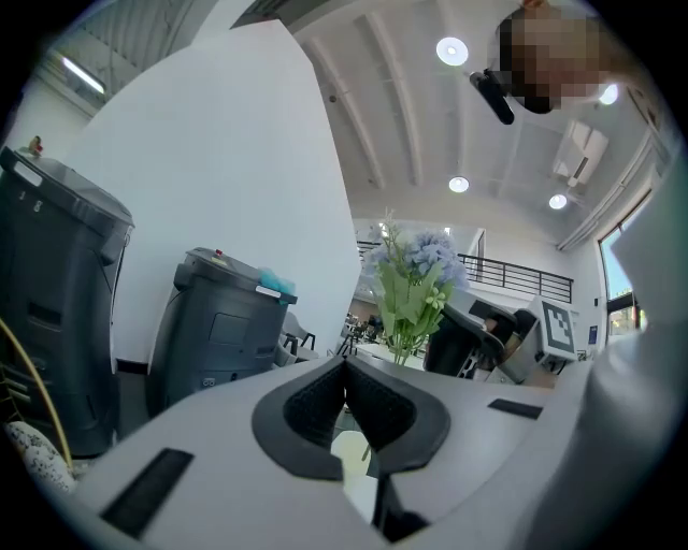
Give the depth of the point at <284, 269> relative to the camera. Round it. about 6 ft
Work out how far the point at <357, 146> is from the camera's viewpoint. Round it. about 15 ft
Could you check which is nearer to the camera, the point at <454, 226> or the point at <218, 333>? the point at <218, 333>
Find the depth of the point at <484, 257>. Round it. about 14 ft
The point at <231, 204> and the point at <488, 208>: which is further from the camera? the point at <488, 208>
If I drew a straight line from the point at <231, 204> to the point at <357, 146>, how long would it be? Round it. about 17 ft
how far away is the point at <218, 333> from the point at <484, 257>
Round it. about 21 ft
